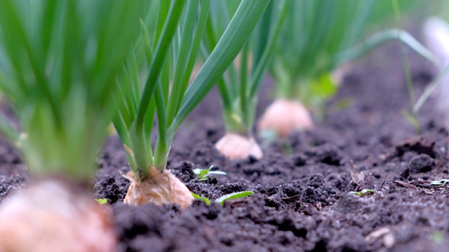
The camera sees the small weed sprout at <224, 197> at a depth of 52.1 cm.
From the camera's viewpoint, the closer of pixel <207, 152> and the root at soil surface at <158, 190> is the root at soil surface at <158, 190>.
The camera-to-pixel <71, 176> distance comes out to 42.1 cm.
